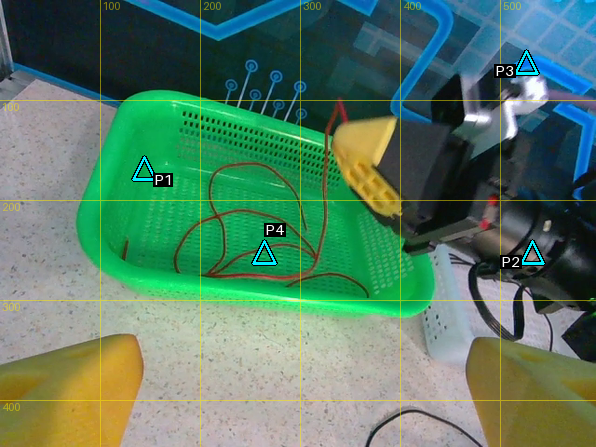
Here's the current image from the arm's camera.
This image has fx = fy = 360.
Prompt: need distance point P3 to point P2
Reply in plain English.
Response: That's roughly 14.9 in.

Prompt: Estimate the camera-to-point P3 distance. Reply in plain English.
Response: Depth: 18.7 in.

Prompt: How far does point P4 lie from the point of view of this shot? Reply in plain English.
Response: Somewhere near 18.3 in.

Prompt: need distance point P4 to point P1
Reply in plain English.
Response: ~7.1 in

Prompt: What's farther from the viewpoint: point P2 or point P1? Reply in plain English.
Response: Point P1 is the farther one.

